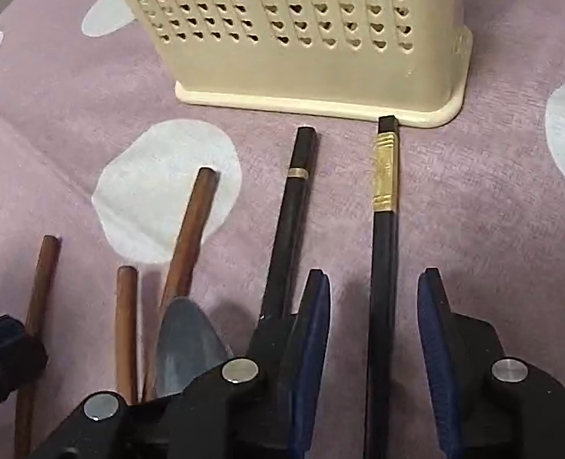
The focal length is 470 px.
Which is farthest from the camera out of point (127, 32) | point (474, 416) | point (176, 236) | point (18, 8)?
point (18, 8)

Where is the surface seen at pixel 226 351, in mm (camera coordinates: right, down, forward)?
(-17, 35, 131)

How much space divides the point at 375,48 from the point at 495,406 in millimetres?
118

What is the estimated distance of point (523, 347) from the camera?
0.119m

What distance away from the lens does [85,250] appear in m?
0.189

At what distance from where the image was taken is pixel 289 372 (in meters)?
0.085

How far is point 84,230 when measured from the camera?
194 millimetres

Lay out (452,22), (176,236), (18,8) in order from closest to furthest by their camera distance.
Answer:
(452,22)
(176,236)
(18,8)

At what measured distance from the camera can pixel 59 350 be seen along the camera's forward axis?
0.558 feet

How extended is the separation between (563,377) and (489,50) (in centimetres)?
13.7

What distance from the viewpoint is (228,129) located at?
0.195 metres

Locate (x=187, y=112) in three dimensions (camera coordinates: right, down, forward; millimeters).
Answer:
(-45, -53, 209)

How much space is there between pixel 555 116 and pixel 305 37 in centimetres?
9.9

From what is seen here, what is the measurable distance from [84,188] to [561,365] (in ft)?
0.674

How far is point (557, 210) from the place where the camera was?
0.439 ft

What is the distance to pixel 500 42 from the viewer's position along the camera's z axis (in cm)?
17.4

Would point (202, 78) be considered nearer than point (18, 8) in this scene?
Yes

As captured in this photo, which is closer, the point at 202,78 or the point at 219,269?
the point at 219,269

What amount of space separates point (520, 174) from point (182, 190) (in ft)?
0.425

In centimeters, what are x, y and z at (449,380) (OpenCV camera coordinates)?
(2.8, 2.7, 7.4)

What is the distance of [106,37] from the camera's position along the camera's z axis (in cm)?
27.2

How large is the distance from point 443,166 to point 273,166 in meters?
0.064

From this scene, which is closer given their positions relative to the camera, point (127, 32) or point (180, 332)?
point (180, 332)
